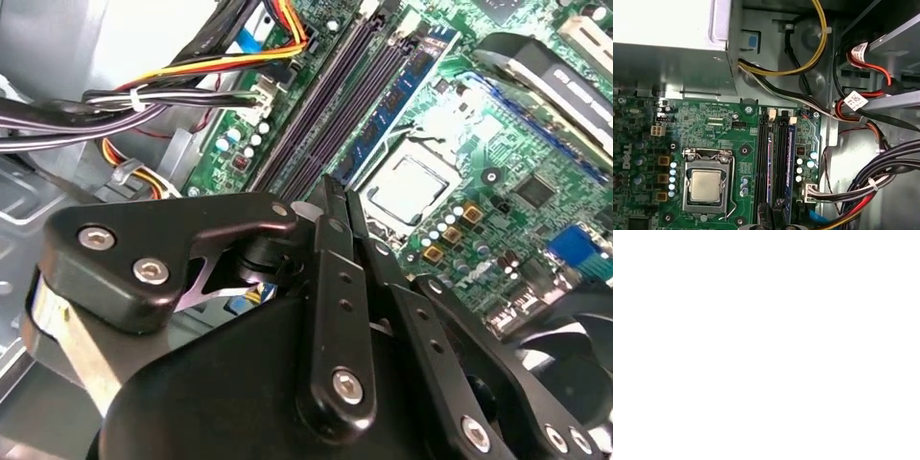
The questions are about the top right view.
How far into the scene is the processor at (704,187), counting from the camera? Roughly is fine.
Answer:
Looks like 228 mm.
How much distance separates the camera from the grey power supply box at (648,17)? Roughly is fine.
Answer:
Approximately 99 mm.
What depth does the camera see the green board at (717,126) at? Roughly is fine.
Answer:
It's about 239 mm away.
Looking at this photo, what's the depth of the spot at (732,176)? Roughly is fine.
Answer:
Maybe 232 mm.
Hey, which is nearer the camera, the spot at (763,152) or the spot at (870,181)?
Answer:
Closer: the spot at (870,181)
